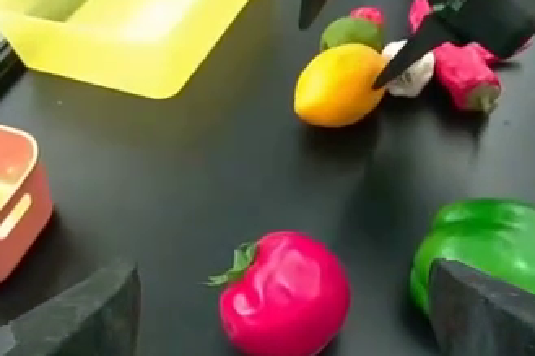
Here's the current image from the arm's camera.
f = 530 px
> What lateral direction should the gripper take to approach the green pepper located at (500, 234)?
right
> Which vertical direction in the image takes the gripper toward the tomato located at (287, 283), down or up?
down
> Compared with the tomato located at (287, 283), is the green pepper on the right or the left in the picture?
right
